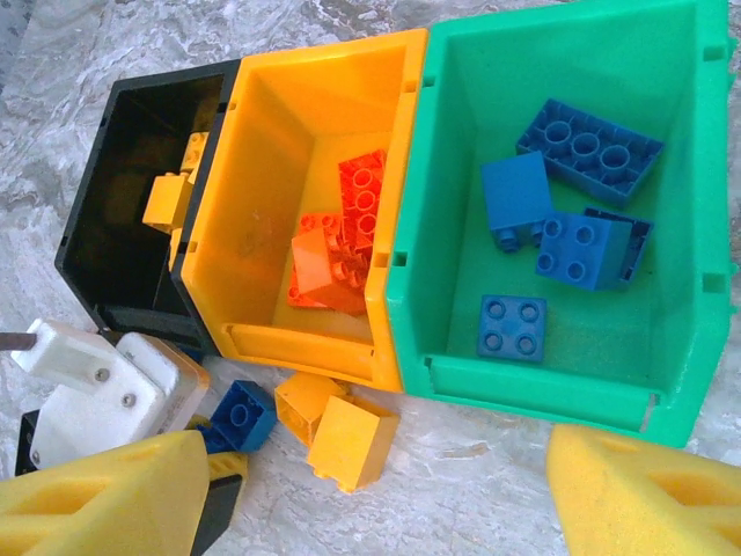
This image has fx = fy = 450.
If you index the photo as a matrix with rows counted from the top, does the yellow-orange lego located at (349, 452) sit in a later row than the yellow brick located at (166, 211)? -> Yes
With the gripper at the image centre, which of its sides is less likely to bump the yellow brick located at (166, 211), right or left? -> Right
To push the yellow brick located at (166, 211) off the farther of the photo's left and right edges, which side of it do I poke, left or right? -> Left
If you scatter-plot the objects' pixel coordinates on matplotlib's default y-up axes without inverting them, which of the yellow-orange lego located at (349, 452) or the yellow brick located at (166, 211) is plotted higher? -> The yellow-orange lego
